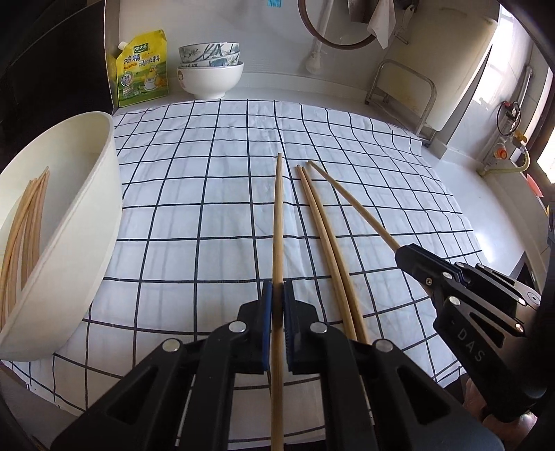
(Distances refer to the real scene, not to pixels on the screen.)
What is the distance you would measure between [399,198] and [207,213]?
0.234 meters

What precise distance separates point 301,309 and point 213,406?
0.060 meters

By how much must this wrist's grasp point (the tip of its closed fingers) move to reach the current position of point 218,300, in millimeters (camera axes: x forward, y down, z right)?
(11, 13, -42)

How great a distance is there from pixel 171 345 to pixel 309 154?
26.0 cm

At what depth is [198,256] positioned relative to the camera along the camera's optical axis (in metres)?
0.158

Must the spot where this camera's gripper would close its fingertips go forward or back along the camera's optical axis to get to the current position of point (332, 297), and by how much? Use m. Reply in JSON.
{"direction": "forward", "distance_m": 0.026}

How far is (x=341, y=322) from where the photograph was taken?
0.474ft

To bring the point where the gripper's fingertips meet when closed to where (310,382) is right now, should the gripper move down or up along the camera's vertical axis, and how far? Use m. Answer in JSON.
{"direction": "down", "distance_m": 0.065}

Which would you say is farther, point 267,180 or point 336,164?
point 336,164

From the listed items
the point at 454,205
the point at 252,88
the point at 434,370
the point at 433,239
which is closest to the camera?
the point at 434,370

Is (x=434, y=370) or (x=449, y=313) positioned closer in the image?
(x=449, y=313)

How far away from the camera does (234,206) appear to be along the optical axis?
193 mm

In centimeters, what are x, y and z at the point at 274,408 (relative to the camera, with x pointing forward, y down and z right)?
(8.6, 9.5, -0.1)

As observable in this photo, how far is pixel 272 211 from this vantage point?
0.196 metres

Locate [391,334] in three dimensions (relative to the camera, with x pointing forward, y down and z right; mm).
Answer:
(142, 84, 94)

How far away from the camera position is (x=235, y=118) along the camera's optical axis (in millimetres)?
292

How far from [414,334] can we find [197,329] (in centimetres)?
17.6

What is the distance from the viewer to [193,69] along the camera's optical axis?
0.871 feet

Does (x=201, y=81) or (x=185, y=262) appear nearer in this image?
(x=185, y=262)

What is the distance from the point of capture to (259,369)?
0.065 meters

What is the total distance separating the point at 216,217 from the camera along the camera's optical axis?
0.600 feet

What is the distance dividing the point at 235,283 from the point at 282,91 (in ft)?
1.557

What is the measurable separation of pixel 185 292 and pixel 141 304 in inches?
1.48

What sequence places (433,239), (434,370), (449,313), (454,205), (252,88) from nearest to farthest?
(449,313) < (434,370) < (433,239) < (454,205) < (252,88)

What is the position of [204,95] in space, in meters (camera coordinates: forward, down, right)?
(0.333, -0.266, -0.141)

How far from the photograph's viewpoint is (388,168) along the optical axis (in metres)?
0.284

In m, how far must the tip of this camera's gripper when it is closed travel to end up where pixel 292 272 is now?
0.035
